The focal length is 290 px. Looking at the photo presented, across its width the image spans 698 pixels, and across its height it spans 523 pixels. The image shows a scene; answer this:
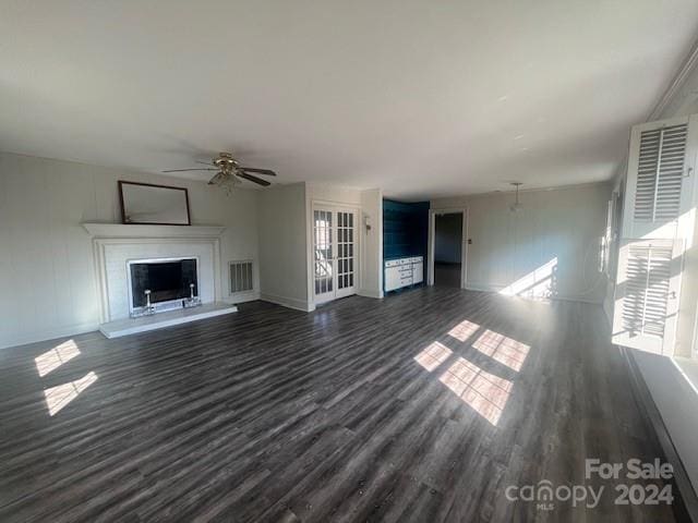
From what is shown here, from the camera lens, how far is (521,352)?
3.51 meters

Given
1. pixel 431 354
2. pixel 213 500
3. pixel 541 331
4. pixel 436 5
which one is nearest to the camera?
pixel 436 5

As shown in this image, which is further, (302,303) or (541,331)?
(302,303)

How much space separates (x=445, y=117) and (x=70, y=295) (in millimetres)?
5422

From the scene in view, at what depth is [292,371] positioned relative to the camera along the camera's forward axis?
3.08 meters

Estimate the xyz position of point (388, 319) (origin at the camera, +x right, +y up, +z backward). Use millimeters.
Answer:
(666, -976, -4832)

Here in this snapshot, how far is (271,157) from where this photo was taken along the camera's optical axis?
12.1 feet

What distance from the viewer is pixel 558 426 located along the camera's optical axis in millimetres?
2176

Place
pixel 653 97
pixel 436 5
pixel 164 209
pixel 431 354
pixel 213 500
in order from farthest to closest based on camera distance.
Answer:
pixel 164 209 → pixel 431 354 → pixel 653 97 → pixel 213 500 → pixel 436 5

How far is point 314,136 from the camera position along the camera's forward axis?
2.96 metres

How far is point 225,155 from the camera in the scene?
3480 mm

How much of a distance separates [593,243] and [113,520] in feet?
25.4

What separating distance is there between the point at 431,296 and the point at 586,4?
18.7ft

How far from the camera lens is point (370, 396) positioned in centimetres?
259

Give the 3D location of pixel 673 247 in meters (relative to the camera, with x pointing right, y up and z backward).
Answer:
(2.05, 0.09, -1.82)

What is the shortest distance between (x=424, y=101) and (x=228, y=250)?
16.2 ft

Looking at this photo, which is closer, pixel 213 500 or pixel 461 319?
pixel 213 500

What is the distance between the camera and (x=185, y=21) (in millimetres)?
1397

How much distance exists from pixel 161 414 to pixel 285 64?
9.08 ft

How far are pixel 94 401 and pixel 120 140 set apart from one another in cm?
261

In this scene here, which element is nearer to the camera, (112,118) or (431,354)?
(112,118)

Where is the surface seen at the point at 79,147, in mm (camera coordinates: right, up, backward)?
(-3191, 1347, -3416)

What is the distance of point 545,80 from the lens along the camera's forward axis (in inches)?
75.7
